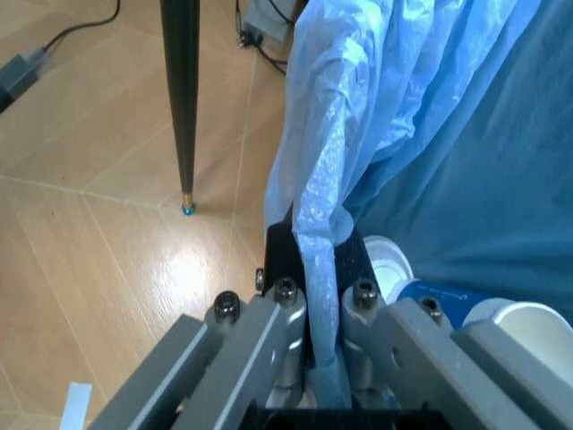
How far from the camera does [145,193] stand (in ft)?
2.499

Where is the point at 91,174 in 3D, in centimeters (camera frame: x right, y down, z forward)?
(-50.8, -7.9, 75.2)

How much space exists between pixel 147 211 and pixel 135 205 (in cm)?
3.2

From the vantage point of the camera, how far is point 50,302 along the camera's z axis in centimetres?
67.8

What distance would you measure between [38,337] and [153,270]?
26.8cm

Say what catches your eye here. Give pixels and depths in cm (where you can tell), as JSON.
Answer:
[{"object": "black table leg", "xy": [182, 98], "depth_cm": 43.1}, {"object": "bag", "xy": [447, 134]}]

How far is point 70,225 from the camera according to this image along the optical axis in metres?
0.717

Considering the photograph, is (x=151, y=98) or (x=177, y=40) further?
(x=151, y=98)

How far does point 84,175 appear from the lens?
74.9 cm

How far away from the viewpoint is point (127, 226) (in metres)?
0.739

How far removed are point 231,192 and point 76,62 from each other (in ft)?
1.698

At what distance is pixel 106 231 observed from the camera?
2.383 feet

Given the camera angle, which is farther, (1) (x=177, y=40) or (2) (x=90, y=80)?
(2) (x=90, y=80)

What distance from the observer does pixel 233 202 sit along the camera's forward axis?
30.97 inches

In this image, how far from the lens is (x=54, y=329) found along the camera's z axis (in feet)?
2.184

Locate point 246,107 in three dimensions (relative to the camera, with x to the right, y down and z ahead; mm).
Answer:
(-116, -237, 852)

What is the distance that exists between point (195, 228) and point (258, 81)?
14.96 inches

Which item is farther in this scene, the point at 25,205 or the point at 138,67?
the point at 138,67
